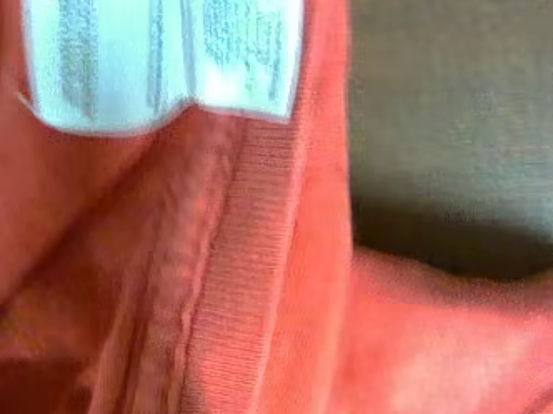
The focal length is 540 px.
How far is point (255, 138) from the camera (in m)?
0.12
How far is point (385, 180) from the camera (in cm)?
13.5
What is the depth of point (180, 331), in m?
0.12
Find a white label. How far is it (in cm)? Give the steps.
Position in the image: (164, 52)
Edges: (29, 59), (298, 59)
Apparent size = 298 - 29 = 269 px
Actual size ≈ 5.9 cm
Depth = focal length * actual size / apparent size = 540 * 5.9 / 269 = 11.8 cm
